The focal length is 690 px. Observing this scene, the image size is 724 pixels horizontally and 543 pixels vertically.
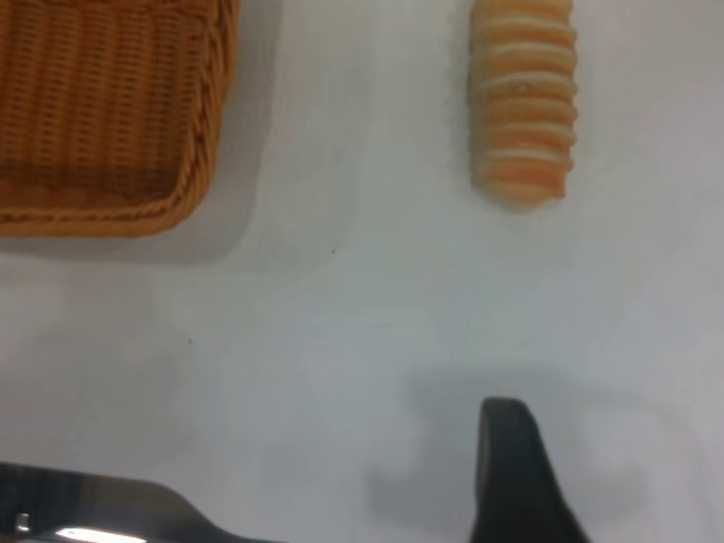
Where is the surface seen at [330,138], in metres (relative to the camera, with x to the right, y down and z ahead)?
(-0.016, -0.089, 0.440)

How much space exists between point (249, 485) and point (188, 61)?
268mm

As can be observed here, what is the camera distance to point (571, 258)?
426 mm

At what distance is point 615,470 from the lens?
16.01 inches

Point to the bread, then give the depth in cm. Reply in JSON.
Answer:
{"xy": [523, 102], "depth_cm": 39.9}

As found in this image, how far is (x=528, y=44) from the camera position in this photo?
0.41 meters

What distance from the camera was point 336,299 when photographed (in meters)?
0.42

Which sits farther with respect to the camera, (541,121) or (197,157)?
(541,121)

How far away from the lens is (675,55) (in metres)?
0.44

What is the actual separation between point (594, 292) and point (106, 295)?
0.30 m

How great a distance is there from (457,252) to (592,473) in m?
0.15

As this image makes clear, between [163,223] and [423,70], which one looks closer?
[163,223]

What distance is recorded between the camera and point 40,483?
0.41 metres

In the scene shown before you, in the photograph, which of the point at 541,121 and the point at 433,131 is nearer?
the point at 541,121

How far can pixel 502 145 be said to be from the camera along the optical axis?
1.306 feet

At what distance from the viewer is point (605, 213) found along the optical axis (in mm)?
430

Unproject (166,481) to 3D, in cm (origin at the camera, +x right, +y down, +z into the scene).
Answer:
(-11.2, 12.1, 41.0)

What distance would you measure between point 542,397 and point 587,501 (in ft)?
0.21
